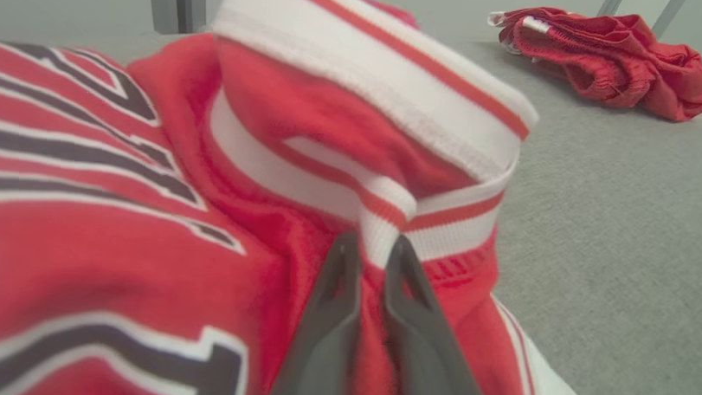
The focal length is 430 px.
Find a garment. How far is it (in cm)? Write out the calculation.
Pixel: (600, 51)
Endpoints: (594, 99), (612, 17)
Size in pixels = sqrt((612 - 594)^2 + (99 - 17)^2) = 84 px
Physical size: about 6.3 cm
Depth = focal length * physical size / size in pixels = 430 * 6.3 / 84 = 32.2 cm
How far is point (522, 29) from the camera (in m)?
0.348
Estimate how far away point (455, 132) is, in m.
0.090
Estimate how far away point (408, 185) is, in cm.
9.1
